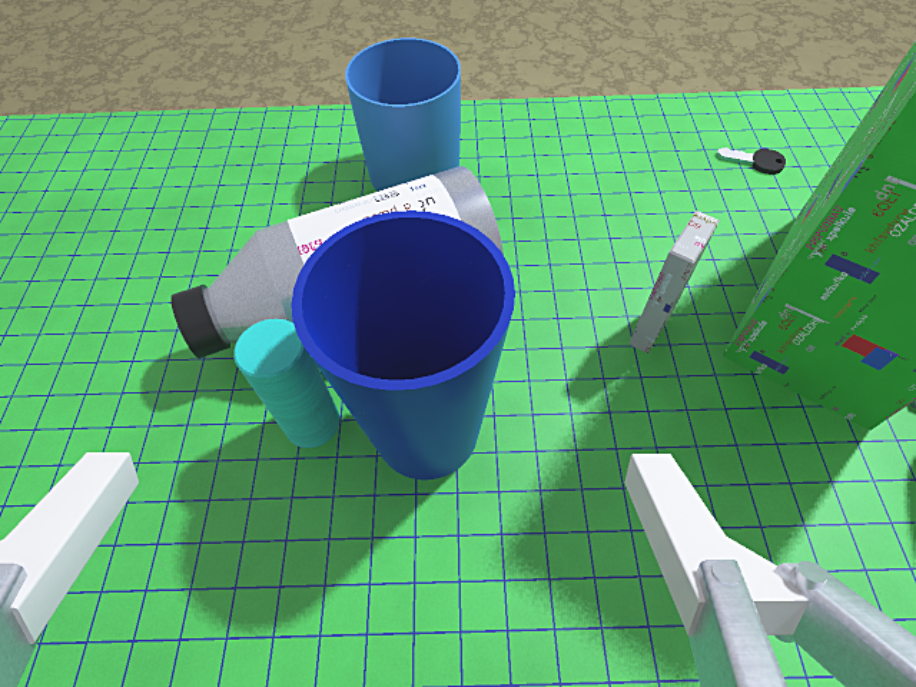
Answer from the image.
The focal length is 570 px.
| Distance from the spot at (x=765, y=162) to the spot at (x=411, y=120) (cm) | 21.2 |
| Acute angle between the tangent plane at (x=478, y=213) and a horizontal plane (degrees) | 30 |
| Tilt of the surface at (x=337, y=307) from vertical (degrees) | 6 |
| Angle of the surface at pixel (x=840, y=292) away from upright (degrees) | 0 |
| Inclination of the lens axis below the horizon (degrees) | 58 |
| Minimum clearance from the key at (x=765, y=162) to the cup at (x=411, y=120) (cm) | 15.6 |
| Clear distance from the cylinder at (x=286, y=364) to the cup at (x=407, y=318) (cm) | 1.0 |
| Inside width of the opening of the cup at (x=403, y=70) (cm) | 5.6 |
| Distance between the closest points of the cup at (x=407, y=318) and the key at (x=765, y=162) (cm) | 22.0 |
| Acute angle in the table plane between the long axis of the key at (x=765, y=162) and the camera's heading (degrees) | 70 |
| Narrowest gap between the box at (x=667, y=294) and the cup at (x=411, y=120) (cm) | 13.2 |
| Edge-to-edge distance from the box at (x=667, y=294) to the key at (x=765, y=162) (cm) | 12.4 |
